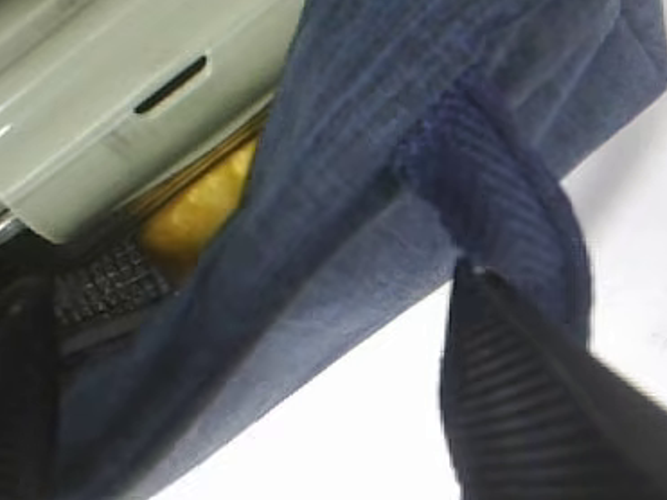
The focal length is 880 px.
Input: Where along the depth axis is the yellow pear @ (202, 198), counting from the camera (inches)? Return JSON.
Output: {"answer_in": 8.4}
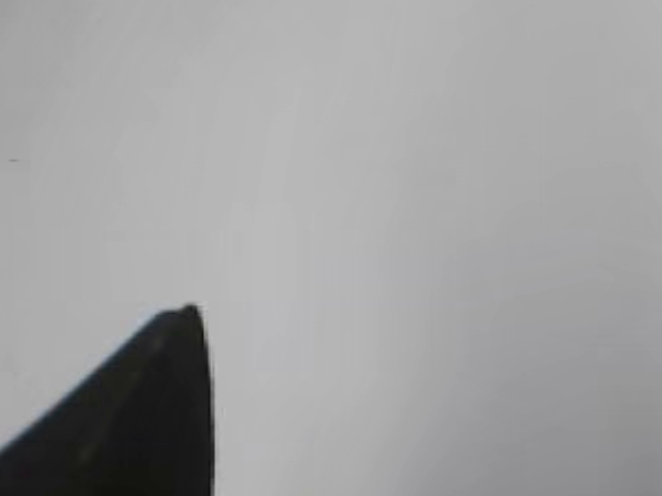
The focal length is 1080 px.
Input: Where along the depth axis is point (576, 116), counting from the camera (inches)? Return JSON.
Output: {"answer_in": 15.7}
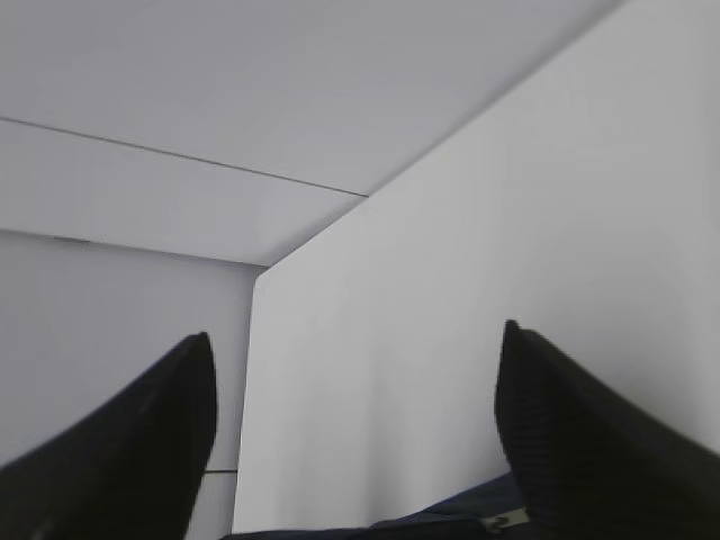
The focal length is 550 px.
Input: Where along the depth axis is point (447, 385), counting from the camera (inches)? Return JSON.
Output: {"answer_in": 14.8}
